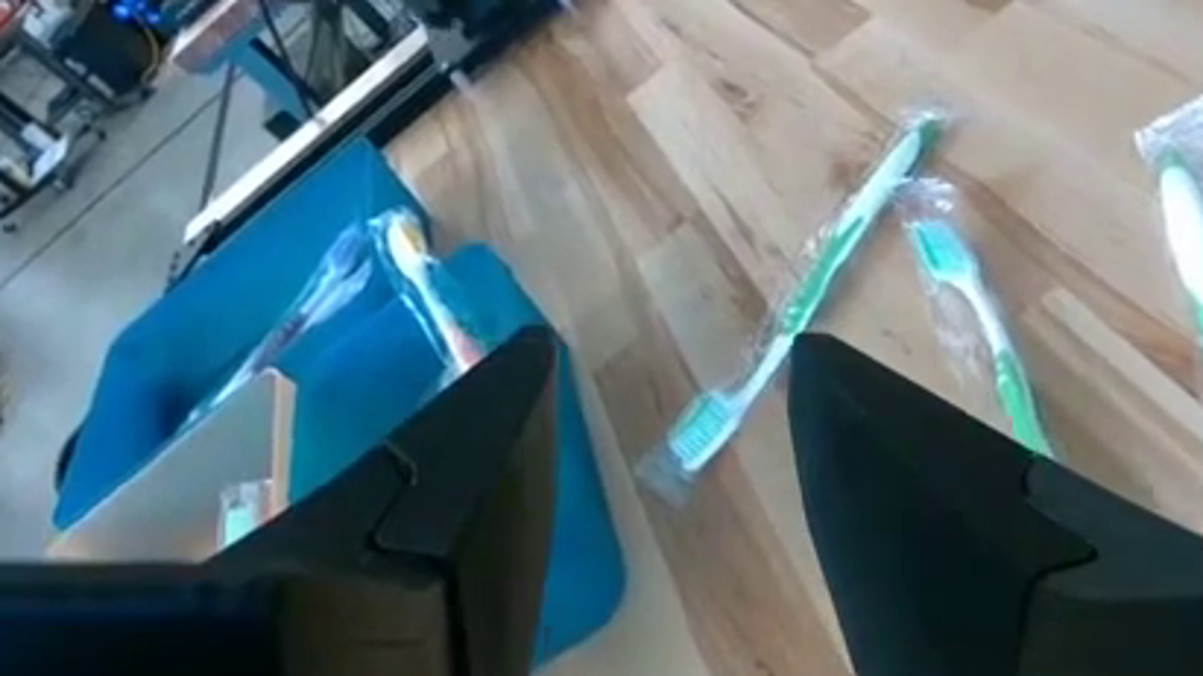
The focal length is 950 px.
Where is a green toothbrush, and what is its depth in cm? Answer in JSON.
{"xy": [703, 425], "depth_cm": 38.5}
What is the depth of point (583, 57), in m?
0.68
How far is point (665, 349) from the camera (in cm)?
43.4
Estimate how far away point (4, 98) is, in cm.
540.1
